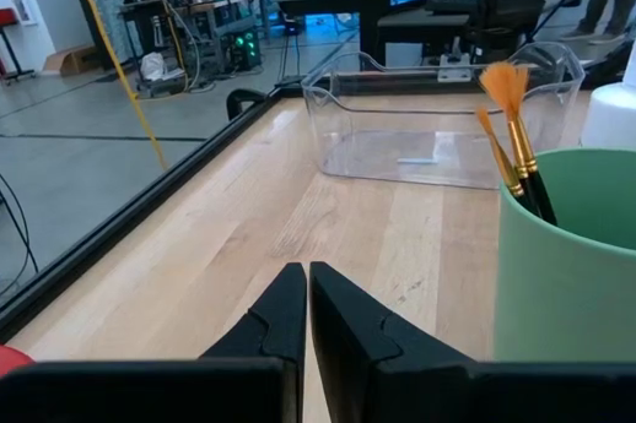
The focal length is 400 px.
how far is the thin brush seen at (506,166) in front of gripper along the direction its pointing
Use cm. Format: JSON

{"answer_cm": 7.8}

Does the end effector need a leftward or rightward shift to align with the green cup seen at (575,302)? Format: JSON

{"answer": "right"}

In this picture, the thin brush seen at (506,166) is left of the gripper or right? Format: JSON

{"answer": "right"}

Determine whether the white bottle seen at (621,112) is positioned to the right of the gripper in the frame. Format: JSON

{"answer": true}

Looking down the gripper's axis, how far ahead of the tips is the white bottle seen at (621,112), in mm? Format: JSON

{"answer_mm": 106}

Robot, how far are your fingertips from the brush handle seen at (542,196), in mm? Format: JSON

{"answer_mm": 134}

